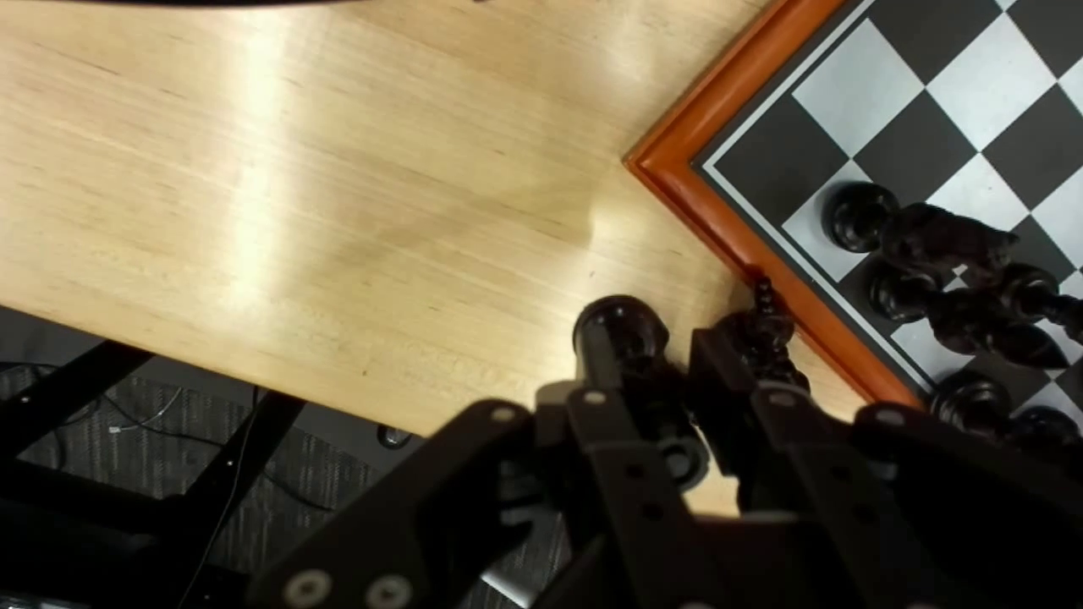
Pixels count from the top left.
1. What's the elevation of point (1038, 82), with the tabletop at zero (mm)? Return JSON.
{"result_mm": 18}
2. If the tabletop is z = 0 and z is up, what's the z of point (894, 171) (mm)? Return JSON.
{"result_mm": 19}
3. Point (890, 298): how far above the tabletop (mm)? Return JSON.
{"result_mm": 28}
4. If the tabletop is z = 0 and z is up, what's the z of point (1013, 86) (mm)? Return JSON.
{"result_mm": 18}
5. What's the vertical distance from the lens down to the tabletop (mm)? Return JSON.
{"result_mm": 288}
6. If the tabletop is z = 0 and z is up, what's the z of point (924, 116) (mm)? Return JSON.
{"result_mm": 19}
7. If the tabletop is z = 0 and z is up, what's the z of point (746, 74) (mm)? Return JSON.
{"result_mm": 18}
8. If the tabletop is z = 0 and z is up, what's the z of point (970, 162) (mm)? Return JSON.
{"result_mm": 18}
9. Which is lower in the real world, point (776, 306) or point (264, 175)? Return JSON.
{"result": "point (264, 175)"}
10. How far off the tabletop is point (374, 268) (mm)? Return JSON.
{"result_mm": 0}
